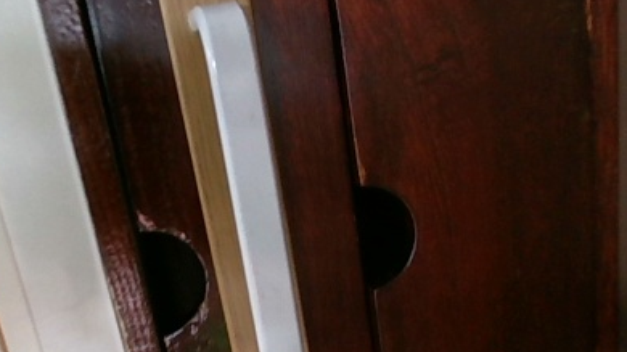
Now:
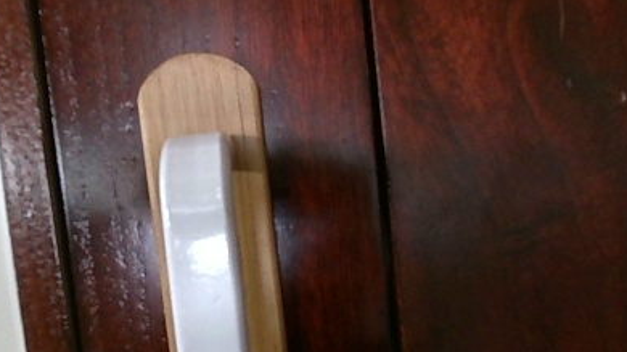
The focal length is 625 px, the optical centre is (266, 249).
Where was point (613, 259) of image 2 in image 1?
[486, 82]
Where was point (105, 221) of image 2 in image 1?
[136, 77]
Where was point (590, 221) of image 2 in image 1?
[471, 56]
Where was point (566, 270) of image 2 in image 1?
[457, 92]
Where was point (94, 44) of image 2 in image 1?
out of view
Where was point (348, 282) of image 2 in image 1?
[316, 110]
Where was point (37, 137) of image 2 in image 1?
[75, 12]
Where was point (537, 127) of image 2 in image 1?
out of view
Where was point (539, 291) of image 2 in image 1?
[441, 107]
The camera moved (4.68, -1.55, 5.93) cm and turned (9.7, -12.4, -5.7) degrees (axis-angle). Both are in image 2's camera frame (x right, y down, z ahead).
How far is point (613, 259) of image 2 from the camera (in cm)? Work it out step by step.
Match in image 1: (486, 82)
Lens distortion: small
Corrected for the turn = (486, 82) rotated by (-9.7, 12.4, 5.7) degrees = (656, 211)
Parallax in y = 211 - 259 = -48 px
Pixels from centre = 211 - 249 = -38 px
Depth = (focal length * move down - pixels from centre * move ahead) / parallax = (625 * (-1.55) - (-38) * 5.93) / (-48) = (-968.75 - (-225.34)) / (-48) = -743.41 / (-48) = 15.5 cm
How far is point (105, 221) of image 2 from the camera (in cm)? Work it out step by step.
Match in image 1: (136, 77)
Lens distortion: small
Corrected for the turn = (136, 77) rotated by (-9.7, 12.4, 5.7) degrees = (287, 184)
Parallax in x = 287 - 105 = 182 px
Pixels from centre = 287 - 266 = 21 px
Depth = (focal length * move right - pixels from centre * move ahead) / parallax = (625 * 4.68 - 21 * 5.93) / 182 = (2925 - 124.53) / 182 = 2800.47 / 182 = 15.4 cm
